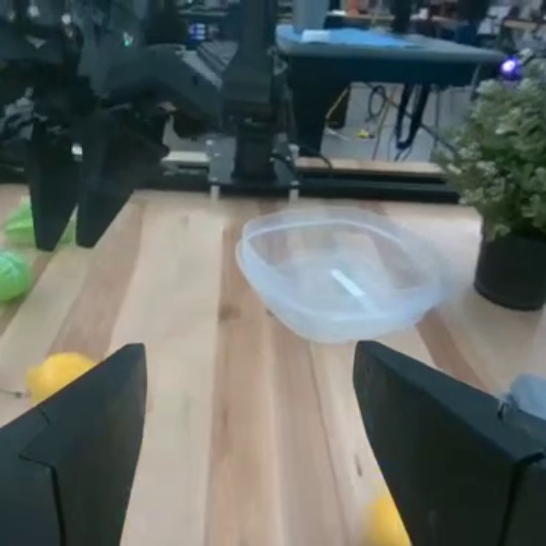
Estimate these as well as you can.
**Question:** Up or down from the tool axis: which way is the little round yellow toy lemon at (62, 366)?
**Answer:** down

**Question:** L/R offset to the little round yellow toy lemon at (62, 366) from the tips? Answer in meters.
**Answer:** 0.103 m to the left

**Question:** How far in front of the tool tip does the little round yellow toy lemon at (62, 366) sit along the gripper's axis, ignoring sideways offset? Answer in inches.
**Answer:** ~7.2 in

